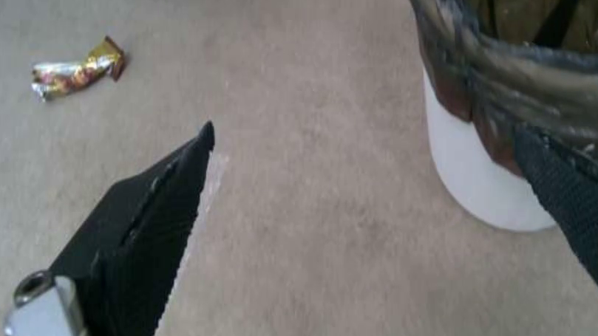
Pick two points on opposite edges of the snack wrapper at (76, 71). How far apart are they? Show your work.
True size ≈ 19.6 cm
Edges: (32, 89), (124, 52)
Apparent size = √((124 - 32)² + (89 - 52)²) = 99 px
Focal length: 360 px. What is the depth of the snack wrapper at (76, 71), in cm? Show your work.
Distance from the camera = focal length · true size / apparent size = 360 · 19.6 / 99 = 71.3 cm
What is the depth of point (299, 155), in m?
0.551
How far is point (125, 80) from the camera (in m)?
0.707
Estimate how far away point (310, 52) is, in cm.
64.8
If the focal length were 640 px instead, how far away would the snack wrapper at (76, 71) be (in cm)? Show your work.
Distance from the camera = focal length · true size / apparent size = 640 · 19.6 / 99 = 126.7 cm
